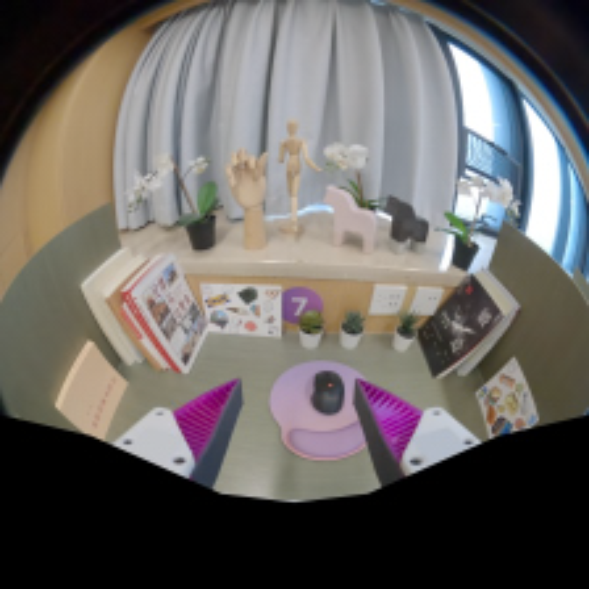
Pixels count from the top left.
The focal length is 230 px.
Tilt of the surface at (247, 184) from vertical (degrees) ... 11
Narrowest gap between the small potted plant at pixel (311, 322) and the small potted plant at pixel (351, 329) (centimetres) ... 4
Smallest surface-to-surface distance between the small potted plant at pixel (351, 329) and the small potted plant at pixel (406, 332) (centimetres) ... 8
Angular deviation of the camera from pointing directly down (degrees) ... 54
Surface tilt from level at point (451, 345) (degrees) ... 65
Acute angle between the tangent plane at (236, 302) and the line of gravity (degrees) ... 8
